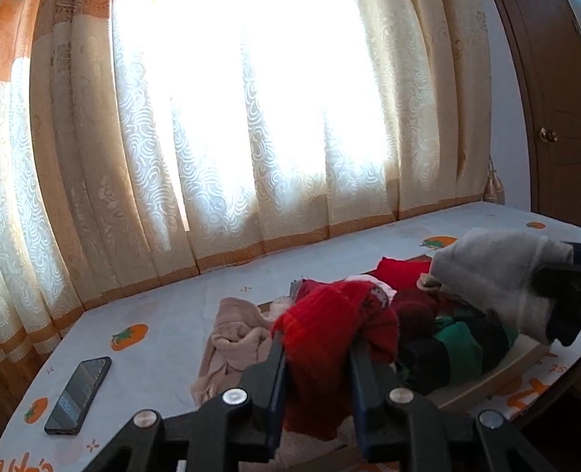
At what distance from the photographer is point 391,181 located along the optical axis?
66.5 cm

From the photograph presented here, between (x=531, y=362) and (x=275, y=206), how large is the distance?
20.77 inches

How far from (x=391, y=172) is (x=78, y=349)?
0.753 m

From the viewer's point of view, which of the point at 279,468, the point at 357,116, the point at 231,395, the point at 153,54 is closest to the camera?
the point at 231,395

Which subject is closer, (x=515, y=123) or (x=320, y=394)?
(x=320, y=394)

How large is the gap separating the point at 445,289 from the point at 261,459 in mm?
248

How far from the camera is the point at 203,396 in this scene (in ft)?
0.640

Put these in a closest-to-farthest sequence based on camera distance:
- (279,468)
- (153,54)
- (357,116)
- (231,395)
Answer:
(231,395)
(279,468)
(153,54)
(357,116)

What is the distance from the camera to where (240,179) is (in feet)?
1.946

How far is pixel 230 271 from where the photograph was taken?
0.611m

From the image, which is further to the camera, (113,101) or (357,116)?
(357,116)

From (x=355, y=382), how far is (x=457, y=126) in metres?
0.749

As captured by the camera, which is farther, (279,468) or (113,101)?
(113,101)

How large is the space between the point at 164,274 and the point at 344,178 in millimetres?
444

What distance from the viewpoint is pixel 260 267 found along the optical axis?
592 mm

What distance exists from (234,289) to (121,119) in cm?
40.1

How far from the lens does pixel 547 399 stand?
15.0 cm

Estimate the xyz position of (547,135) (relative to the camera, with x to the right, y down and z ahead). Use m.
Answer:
(0.930, -0.411, 0.749)

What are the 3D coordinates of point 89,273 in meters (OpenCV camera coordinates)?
(-0.464, 0.072, 0.567)

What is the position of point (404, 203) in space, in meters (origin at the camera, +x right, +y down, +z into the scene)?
(0.271, -0.081, 0.678)

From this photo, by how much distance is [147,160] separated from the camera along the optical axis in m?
0.525

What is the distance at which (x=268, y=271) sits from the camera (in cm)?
56.3

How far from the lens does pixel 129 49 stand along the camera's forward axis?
445mm
